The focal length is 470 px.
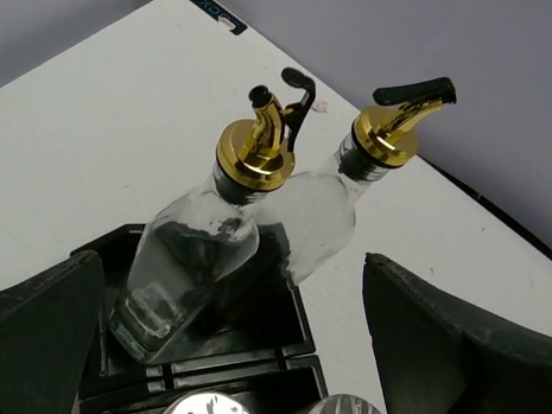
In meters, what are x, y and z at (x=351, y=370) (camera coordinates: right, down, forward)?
(0.076, 0.164, 0.470)

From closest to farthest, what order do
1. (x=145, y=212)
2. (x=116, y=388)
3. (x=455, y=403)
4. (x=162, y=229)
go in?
1. (x=455, y=403)
2. (x=162, y=229)
3. (x=116, y=388)
4. (x=145, y=212)

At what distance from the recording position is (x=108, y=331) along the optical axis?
14.02 inches

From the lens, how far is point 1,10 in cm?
44.3

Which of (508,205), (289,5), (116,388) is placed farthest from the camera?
(508,205)

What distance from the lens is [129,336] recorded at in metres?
0.345

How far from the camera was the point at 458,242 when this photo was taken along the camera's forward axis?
2.082 ft

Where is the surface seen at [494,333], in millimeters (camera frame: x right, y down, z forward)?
(38, 22, 82)

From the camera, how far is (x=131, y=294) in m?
0.315

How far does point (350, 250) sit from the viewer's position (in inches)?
21.60

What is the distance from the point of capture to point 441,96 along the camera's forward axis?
0.712 ft

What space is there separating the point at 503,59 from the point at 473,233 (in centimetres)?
22.8

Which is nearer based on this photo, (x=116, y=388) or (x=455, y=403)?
(x=455, y=403)

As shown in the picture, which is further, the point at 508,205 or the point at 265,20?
the point at 508,205

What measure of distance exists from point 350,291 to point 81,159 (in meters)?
0.318

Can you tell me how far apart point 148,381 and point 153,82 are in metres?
0.363

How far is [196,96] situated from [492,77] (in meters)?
0.377

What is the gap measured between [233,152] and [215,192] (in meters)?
0.032

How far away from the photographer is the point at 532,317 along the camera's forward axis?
2.039 feet

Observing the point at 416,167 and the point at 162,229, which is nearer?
the point at 162,229

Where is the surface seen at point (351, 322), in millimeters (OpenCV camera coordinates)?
(80, 122, 500)

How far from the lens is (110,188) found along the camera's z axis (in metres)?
0.459

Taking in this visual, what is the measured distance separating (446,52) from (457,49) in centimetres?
1.3
